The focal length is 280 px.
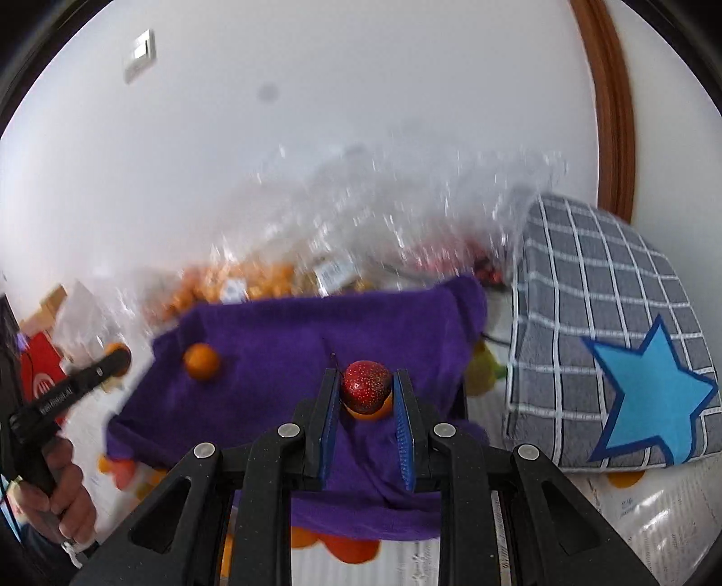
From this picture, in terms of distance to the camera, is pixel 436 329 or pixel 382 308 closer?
pixel 436 329

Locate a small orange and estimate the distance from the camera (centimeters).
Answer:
(202, 361), 24.9 centimeters

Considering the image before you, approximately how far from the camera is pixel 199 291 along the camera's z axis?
0.41m

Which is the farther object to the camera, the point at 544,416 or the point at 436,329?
the point at 436,329

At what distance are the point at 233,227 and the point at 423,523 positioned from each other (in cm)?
43.5

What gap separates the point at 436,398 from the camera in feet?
0.61

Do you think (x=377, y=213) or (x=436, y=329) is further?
(x=377, y=213)

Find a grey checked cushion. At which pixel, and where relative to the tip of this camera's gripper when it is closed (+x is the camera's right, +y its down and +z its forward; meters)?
(600,325), offset (0.211, -0.020, 0.056)

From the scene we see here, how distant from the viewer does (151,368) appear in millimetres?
247

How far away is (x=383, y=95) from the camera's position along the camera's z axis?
1.021 feet

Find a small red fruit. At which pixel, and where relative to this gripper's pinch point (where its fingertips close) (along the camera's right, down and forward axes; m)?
(364,383), offset (-0.002, -0.005, -0.019)

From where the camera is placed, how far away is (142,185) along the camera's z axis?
37.8 centimetres

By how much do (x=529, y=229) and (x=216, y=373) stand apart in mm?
361

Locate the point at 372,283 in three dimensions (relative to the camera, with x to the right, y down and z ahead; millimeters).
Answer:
(7, -26, 305)

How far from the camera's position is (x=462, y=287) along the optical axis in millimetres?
252

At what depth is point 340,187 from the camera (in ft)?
1.14

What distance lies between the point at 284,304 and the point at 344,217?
0.439ft

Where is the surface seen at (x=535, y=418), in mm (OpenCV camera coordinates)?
(112, 73, 149)

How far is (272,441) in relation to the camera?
7.1 cm

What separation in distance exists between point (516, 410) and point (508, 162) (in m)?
0.24
